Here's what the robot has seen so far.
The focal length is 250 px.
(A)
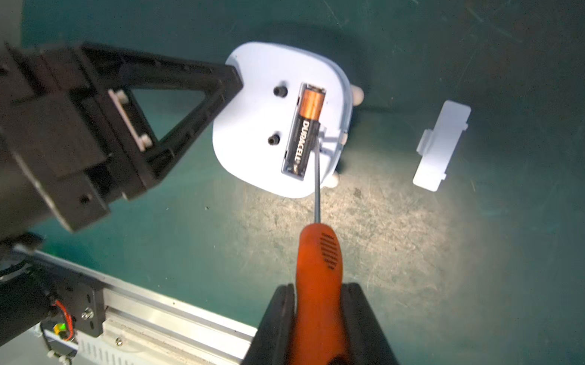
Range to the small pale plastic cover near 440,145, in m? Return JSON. {"answer_m": 0.163}
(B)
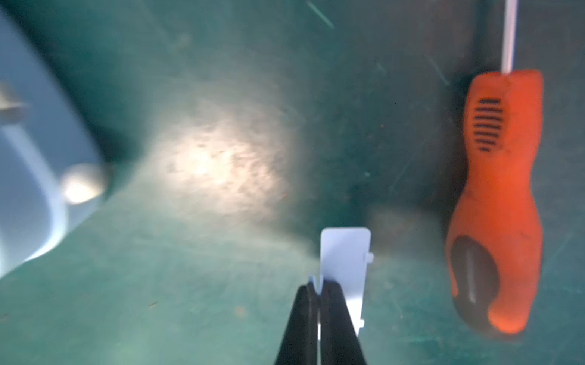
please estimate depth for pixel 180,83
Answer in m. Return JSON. {"answer_m": 0.084}
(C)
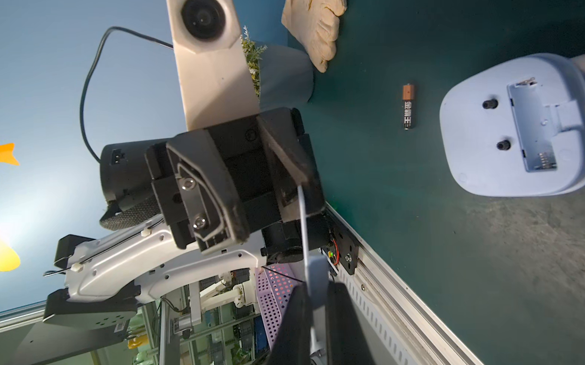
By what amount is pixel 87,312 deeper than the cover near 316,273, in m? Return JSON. {"answer_m": 0.249}
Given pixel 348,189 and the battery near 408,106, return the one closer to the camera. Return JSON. {"answer": "battery near 408,106"}
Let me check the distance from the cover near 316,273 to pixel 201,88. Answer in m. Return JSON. {"answer_m": 0.111}
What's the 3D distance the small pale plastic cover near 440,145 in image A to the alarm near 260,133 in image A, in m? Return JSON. {"answer_m": 0.122}
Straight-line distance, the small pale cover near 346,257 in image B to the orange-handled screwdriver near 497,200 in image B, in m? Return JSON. {"answer_m": 0.053}
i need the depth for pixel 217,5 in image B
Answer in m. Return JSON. {"answer_m": 0.072}
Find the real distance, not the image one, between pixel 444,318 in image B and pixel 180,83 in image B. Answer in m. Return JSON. {"answer_m": 0.145}
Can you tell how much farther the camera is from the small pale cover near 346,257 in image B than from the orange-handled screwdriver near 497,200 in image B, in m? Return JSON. {"answer_m": 0.029}
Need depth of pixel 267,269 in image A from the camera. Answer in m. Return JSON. {"answer_m": 0.236}
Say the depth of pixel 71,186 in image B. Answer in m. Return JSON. {"answer_m": 0.088}
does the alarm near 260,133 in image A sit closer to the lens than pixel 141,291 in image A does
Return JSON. {"answer": true}
